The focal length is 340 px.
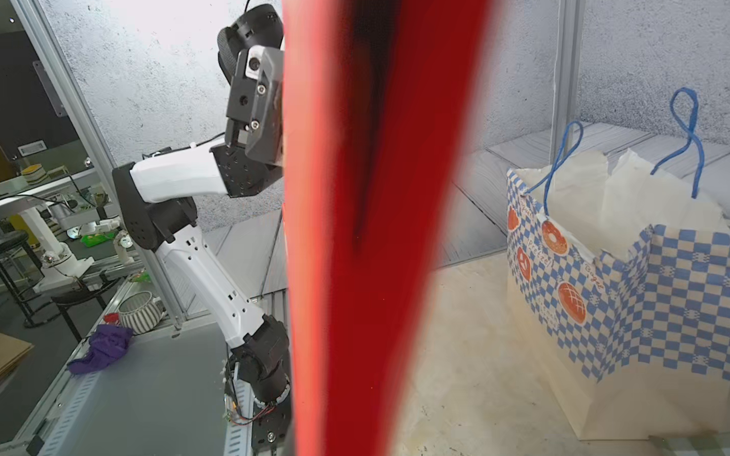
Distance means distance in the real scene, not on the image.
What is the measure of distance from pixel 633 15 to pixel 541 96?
183 mm

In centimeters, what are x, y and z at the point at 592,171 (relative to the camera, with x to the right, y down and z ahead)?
(34.9, -8.3, 59.4)

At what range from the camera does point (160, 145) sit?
0.64m

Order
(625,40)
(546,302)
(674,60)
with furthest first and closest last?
1. (625,40)
2. (674,60)
3. (546,302)

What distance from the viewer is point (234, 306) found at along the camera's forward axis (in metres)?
0.50

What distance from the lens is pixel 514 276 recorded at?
618mm

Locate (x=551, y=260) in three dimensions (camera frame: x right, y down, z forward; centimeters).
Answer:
(23.5, 3.9, 48.1)

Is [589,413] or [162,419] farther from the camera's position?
[162,419]

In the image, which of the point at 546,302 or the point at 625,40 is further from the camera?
the point at 625,40

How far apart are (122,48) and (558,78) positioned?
2.869 feet

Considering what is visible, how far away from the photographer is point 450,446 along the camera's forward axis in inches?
19.44

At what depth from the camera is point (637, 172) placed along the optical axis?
0.53 meters

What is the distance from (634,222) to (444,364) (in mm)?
333

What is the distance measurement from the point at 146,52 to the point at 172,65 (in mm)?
48

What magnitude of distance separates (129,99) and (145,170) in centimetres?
29.2

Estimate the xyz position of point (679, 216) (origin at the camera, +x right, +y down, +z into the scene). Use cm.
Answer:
(35.8, -1.4, 45.4)

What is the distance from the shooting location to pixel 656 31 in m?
0.64

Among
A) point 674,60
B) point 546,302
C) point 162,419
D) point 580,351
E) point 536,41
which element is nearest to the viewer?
point 580,351

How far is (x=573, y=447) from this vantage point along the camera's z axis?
477mm

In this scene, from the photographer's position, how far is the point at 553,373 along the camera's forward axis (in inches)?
20.75

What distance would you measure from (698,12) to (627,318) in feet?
1.52

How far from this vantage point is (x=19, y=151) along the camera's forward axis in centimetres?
62.6

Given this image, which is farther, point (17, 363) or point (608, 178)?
point (17, 363)
